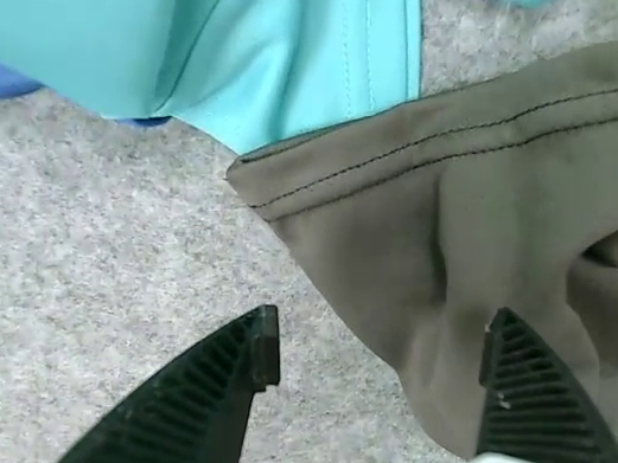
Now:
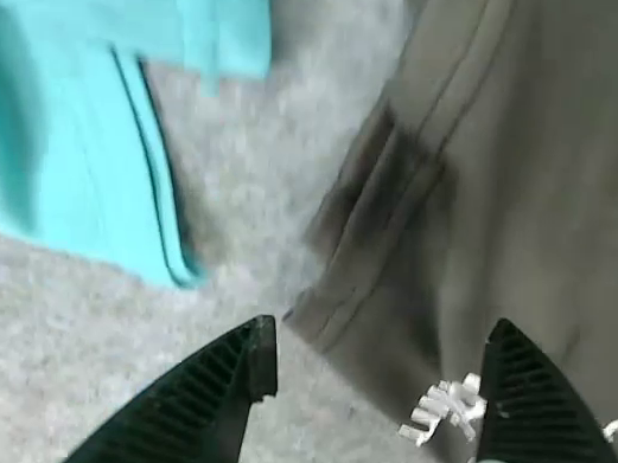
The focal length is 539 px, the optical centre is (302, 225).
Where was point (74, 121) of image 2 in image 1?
[353, 40]
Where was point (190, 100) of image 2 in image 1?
[456, 28]
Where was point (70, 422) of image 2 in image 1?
hidden
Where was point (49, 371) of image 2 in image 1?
hidden
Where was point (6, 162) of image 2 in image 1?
[286, 74]
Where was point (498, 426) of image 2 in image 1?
on the gripper
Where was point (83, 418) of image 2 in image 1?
hidden
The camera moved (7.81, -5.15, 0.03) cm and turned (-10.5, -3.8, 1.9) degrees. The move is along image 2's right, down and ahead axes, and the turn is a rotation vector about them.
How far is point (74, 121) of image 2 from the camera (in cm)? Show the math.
Match in image 1: (353, 40)
Lens distortion: small
With the camera's turn undone = (353, 40) rotated by (10.5, 3.8, -1.9) degrees = (387, -84)
Parallax in x = 387 - 74 = 313 px
Pixels from centre = 387 - 302 = 85 px
Depth = (focal length × move right - pixels from centre × move ahead) / parallax = (539 × 7.81 - 85 × 0.03) / 313 = (4209.59 - 2.55) / 313 = 4207.04 / 313 = 13.4 cm
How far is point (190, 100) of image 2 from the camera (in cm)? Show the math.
Match in image 1: (456, 28)
Lens distortion: small
With the camera's turn undone = (456, 28) rotated by (10.5, 3.8, -1.9) degrees = (503, -106)
Parallax in x = 503 - 190 = 313 px
Pixels from centre = 503 - 302 = 201 px
Depth = (focal length × move right - pixels from centre × move ahead) / parallax = (539 × 7.81 - 201 × 0.03) / 313 = (4209.59 - 6.03) / 313 = 4203.56 / 313 = 13.4 cm
